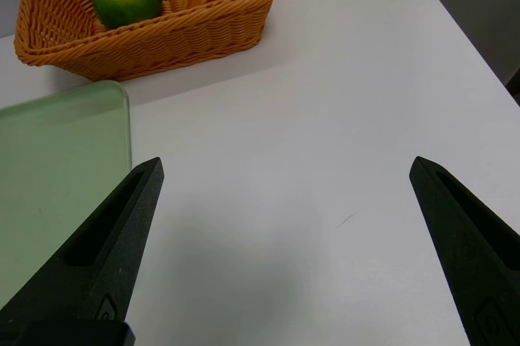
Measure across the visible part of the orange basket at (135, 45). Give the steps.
Real size ≈ 26.9 cm
Edges: (13, 40), (260, 40)
Size in pixels = 260 - 13 = 247 px
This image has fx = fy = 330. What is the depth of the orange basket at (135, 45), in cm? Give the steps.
Distance = focal length × real size / size in pixels = 330 × 26.9 / 247 = 35.9 cm
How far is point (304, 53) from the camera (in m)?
0.39
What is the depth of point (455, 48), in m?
0.36
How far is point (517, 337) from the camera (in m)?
0.07
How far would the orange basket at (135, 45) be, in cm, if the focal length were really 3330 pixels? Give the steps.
Distance = focal length × real size / size in pixels = 3330 × 26.9 / 247 = 362.7 cm
